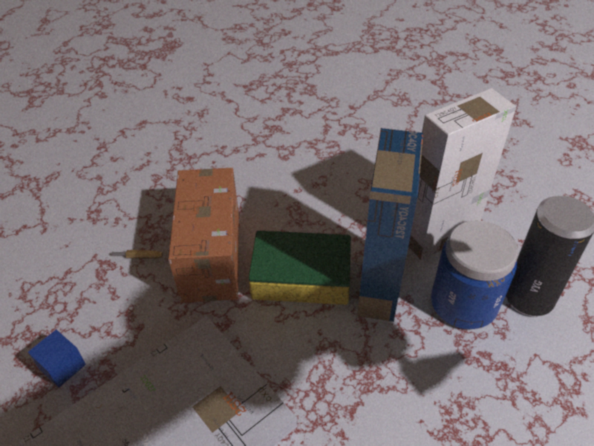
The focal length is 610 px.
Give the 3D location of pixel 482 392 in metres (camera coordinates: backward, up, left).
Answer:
(-0.586, -0.162, -0.179)

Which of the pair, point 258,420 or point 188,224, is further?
point 188,224

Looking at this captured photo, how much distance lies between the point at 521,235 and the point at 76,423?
52.1 cm

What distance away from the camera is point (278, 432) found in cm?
54.3

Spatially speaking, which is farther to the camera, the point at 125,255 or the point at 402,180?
the point at 125,255

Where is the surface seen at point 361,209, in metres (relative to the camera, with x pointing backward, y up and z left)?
(-0.750, 0.017, -0.079)

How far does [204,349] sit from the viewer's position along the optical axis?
60.0cm

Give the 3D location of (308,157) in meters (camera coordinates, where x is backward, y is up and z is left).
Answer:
(-0.814, 0.087, -0.015)

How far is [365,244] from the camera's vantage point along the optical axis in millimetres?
558

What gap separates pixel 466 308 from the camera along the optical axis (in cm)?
60.1

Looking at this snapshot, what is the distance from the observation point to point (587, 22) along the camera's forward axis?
1033 mm

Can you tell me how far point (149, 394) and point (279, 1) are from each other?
0.773 metres

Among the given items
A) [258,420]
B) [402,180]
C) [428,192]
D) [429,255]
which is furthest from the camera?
[429,255]

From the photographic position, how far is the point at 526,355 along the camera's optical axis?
0.612 m

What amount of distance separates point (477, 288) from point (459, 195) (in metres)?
0.112

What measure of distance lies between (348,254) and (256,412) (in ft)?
0.633

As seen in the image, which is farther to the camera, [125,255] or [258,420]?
[125,255]

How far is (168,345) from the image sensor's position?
604 millimetres

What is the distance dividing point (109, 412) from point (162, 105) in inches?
19.04

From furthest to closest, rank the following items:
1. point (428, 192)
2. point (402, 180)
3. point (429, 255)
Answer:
point (429, 255) > point (428, 192) > point (402, 180)

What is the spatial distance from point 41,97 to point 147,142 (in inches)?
8.10

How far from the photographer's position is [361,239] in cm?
71.7

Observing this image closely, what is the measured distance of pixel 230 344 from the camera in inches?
23.77
